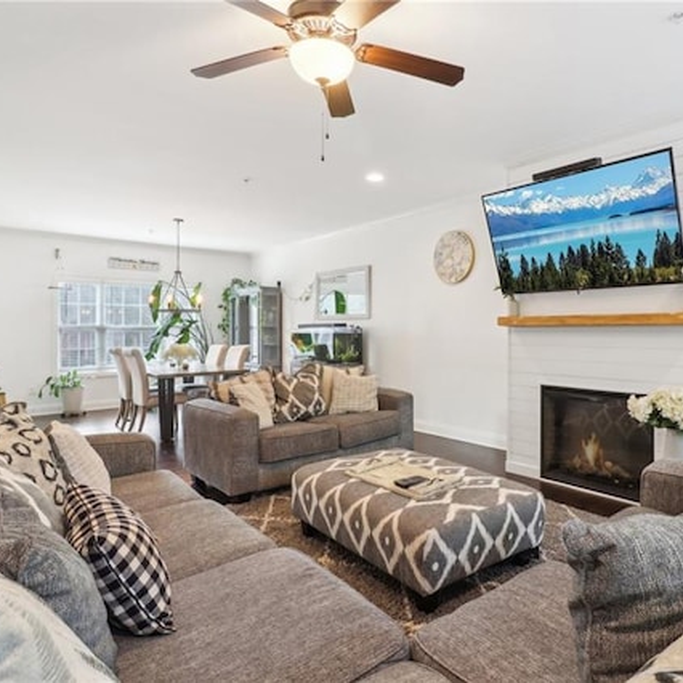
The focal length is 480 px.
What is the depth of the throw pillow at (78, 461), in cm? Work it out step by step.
Opposite edges: (50, 422), (111, 493)
True span ~ 37.8 cm
Span in the image = sqrt((111 - 50)**2 + (493 - 422)**2) = 94 px
Depth = focal length * true span / span in the image = 480 * 37.8 / 94 = 193.0 cm
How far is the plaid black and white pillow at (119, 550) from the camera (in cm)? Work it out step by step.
Opposite edges: (82, 484), (161, 634)
True span ~ 42.1 cm
Span in the image = sqrt((161 - 82)**2 + (634 - 484)**2) = 170 px
Depth = focal length * true span / span in the image = 480 * 42.1 / 170 = 118.9 cm
